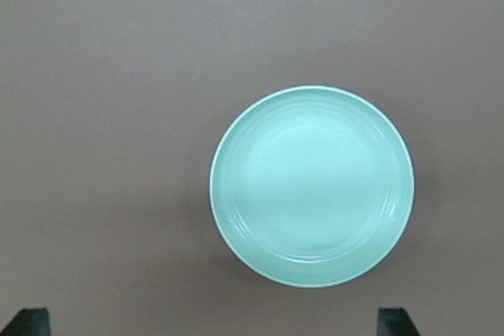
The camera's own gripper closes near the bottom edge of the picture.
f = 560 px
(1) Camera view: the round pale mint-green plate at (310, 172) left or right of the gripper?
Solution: right
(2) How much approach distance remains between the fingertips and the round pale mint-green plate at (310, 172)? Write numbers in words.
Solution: three hundred ninety millimetres
